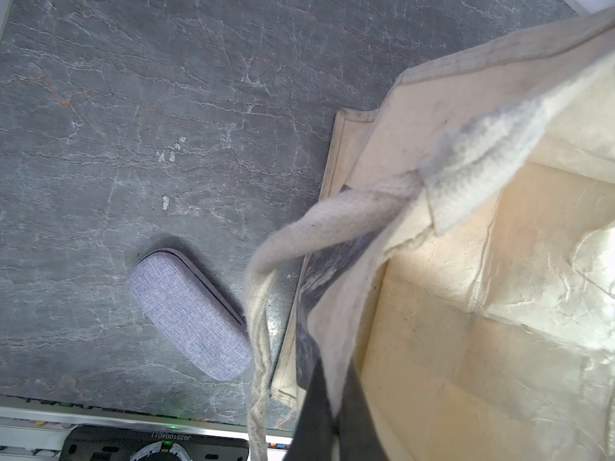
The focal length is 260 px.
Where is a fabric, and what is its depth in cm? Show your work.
Position in the image: (177, 296)
Opposite edges: (142, 259), (241, 371)
Size in the image = √((241 - 142)² + (371 - 259)²) = 149 px
Actual size ≈ 15.7 cm
Depth = focal length · actual size / size in the image = 260 · 15.7 / 149 = 27.4 cm
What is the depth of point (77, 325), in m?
0.279
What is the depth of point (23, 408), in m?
0.275
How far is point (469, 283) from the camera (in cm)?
28.8
